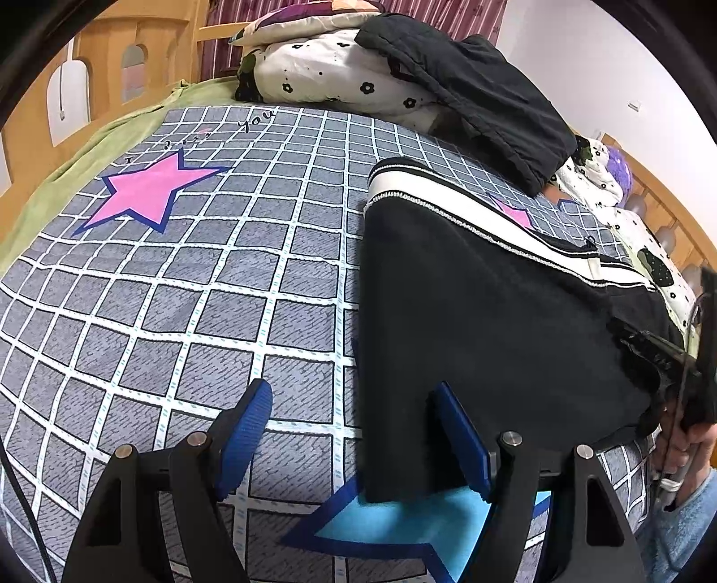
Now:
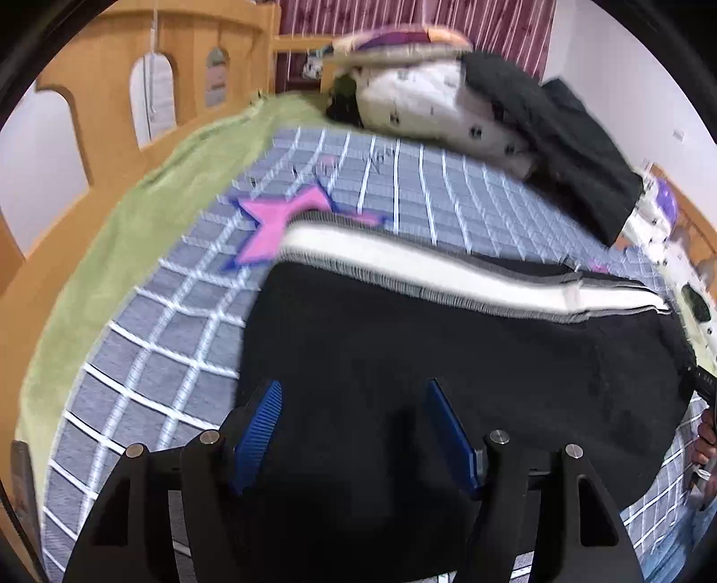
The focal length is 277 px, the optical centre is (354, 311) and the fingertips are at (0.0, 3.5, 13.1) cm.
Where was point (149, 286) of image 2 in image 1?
[27, 253]
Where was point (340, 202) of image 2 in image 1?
[191, 160]
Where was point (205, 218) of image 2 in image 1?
[79, 194]
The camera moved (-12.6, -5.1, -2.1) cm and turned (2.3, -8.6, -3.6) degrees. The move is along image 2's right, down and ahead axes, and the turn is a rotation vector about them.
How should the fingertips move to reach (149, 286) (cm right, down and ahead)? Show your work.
Match in image 1: (27, 253)
Lens distortion: too large to triangulate
Depth by eye ~ 18.2 cm
Right of the camera ~ -16.9 cm
Down from the camera ~ -2.1 cm
Offset = (right, down, depth) - fingertips = (-16.9, -2.1, 18.2) - (0.0, 3.5, 13.1) = (-16.9, -5.6, 5.1) cm
Between the fingers? no
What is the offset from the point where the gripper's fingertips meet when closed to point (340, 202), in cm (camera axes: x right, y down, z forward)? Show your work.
Match in image 1: (191, 160)
Lens distortion: too large to triangulate
Depth by eye ~ 30.3 cm
Right of the camera ~ -1.6 cm
Down from the camera ~ -12.7 cm
Offset = (right, down, depth) - fingertips = (-1.6, -12.7, 30.3) - (0.0, 3.5, 13.1) = (-1.6, -16.2, 17.2) cm
Between the fingers? no
